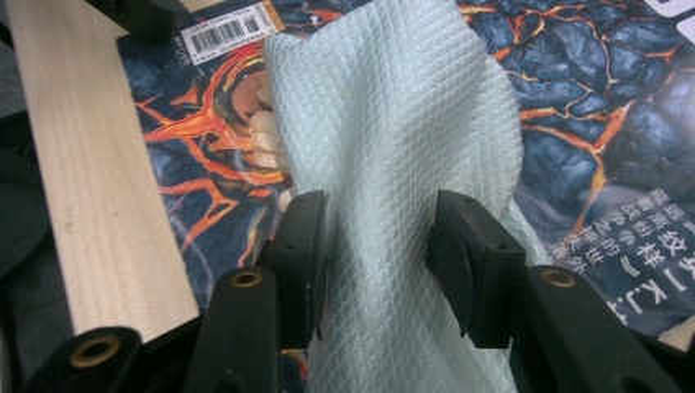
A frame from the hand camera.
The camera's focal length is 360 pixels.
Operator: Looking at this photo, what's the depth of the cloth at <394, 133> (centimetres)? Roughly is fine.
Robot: Its depth is about 8 cm.
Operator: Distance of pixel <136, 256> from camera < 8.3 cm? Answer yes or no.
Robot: no
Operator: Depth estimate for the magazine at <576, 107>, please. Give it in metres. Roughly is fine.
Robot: 0.13 m.
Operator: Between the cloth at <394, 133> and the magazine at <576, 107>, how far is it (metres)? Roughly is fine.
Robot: Roughly 0.09 m.
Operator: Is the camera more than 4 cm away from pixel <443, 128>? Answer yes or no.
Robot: yes
